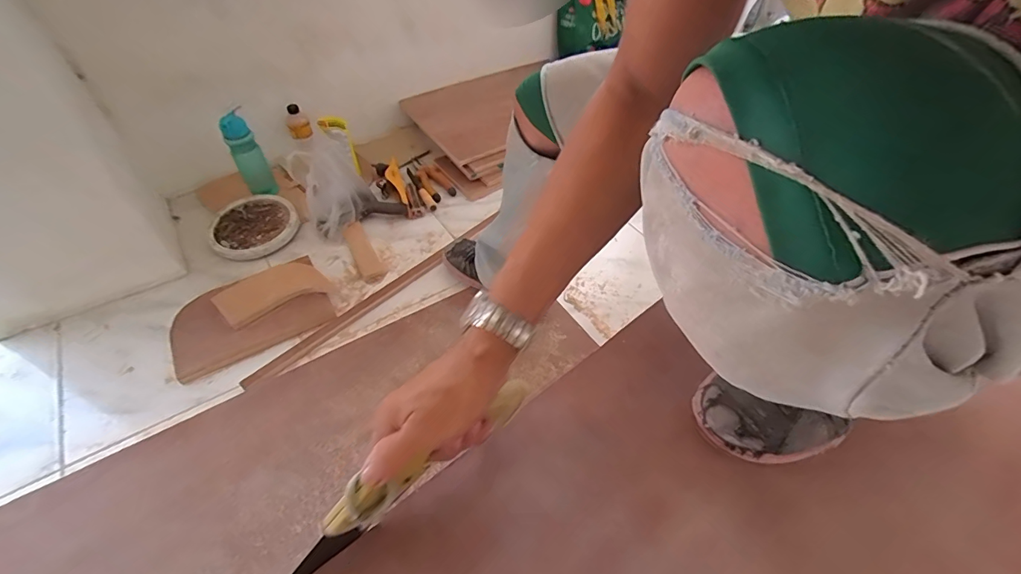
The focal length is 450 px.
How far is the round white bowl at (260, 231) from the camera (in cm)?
111.2
